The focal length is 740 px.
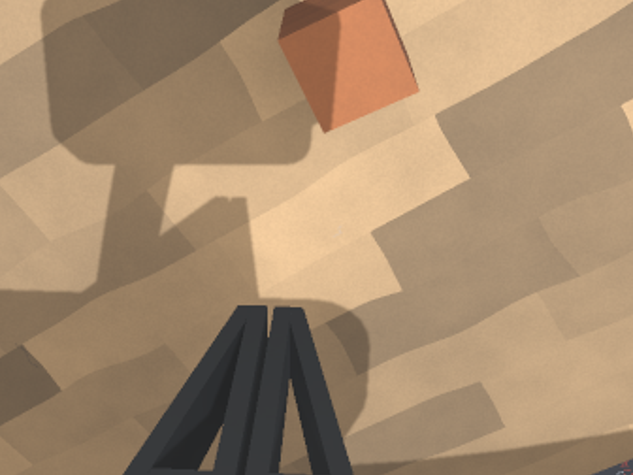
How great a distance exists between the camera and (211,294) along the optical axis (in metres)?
0.234

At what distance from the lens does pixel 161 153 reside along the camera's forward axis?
21.0 centimetres

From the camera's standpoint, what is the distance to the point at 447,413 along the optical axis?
10.11 inches

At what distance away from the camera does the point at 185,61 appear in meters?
0.197

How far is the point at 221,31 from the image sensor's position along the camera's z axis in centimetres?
19.3

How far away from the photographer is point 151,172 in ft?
0.700

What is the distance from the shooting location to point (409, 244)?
0.223m

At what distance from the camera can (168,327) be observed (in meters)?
0.240
